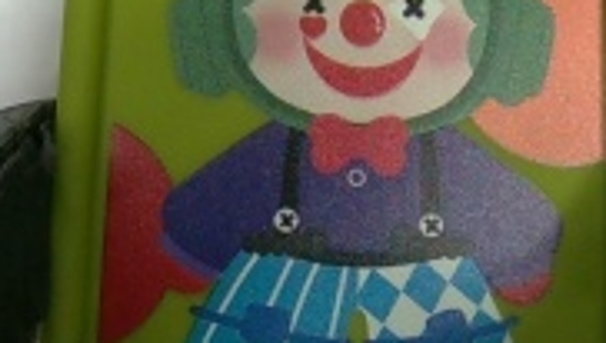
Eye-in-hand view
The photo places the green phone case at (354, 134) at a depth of 8.5 centimetres.
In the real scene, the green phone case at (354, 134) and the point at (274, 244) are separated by 1.6 centimetres, point to point.
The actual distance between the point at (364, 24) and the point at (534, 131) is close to 2.4 centimetres.
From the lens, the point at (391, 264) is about 8.5 centimetres away.
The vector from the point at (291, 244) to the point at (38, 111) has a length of 3.5 centimetres.
